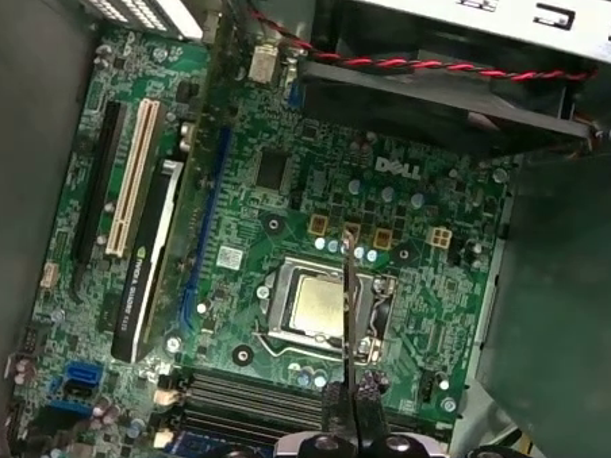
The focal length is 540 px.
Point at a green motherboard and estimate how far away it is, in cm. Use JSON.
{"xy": [266, 185], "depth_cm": 29.8}
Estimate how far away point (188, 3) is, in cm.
22.3
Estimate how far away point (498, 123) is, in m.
0.17
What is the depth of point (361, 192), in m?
0.30
